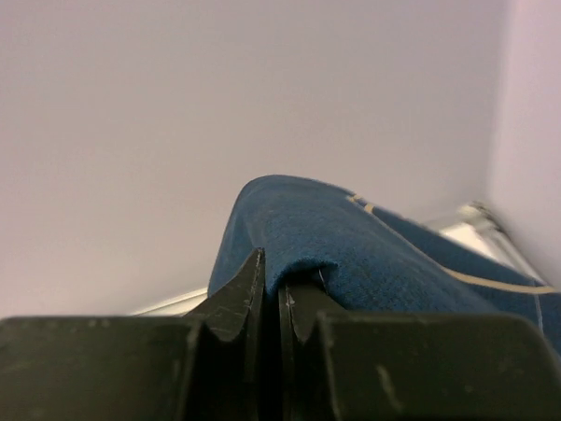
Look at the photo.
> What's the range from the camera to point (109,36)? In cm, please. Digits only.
37.4
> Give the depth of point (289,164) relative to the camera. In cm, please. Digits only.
53.5
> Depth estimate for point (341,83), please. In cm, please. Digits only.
45.9
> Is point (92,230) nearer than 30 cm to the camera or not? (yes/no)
no
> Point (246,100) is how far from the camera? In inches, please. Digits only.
17.8
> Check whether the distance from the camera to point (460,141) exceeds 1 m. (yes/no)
no
